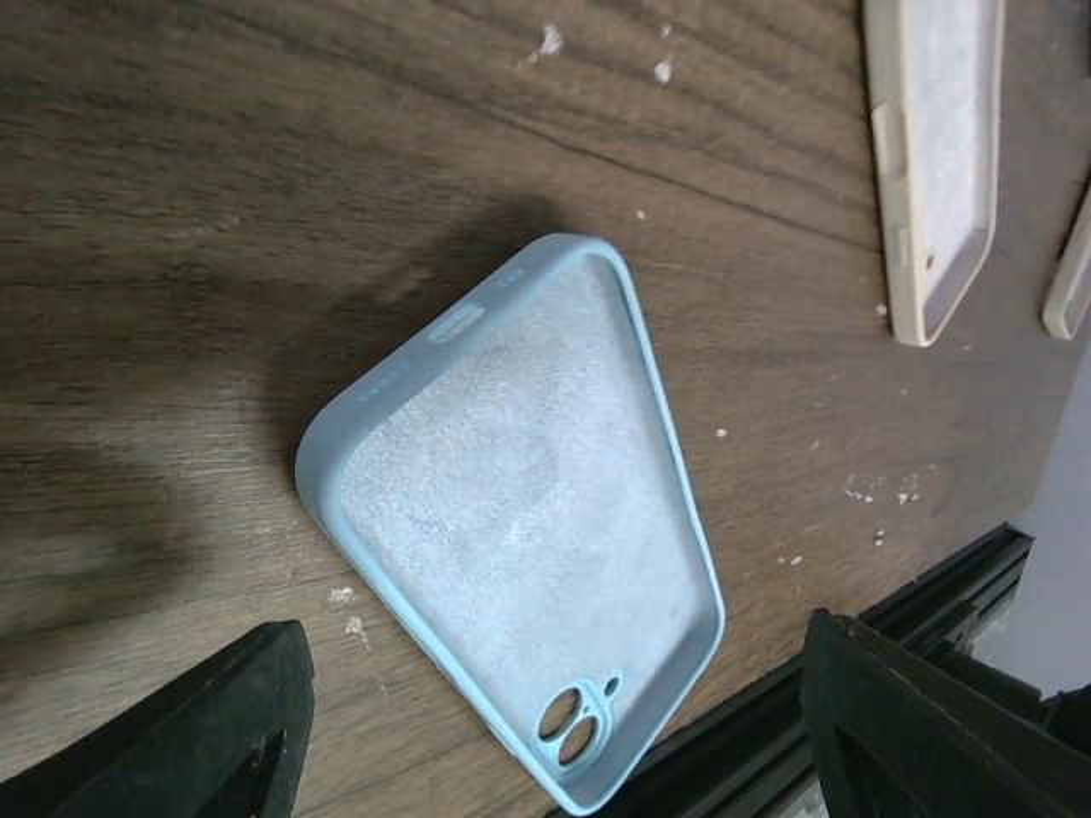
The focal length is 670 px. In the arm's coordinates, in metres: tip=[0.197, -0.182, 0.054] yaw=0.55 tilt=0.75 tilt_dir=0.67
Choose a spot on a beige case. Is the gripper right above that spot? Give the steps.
Beige case: pixel (933, 50)
Going straight down, the gripper lands at: (395, 540)
Error right in the picture: about 0.216 m
Error up in the picture: about 0.102 m
Picture right, in the arm's axes = (cos(yaw), sin(yaw)) = (cos(0.55), sin(0.55)) = (0.853, 0.523)
Picture up, in the arm's axes = (-sin(yaw), cos(yaw)) = (-0.523, 0.853)
Move = error right * picture right + error up * picture up = 0.216 * (0.853, 0.523) + 0.102 * (-0.523, 0.853) = (0.131, 0.200) m
Goal = tip + move = (0.197, -0.182) + (0.131, 0.200) = (0.328, 0.018) m
Length of the move = sqrt(0.131^2 + 0.200^2) = 0.239 m
Lined up (within 0.02 m)? 0.239 >= 0.02, so no
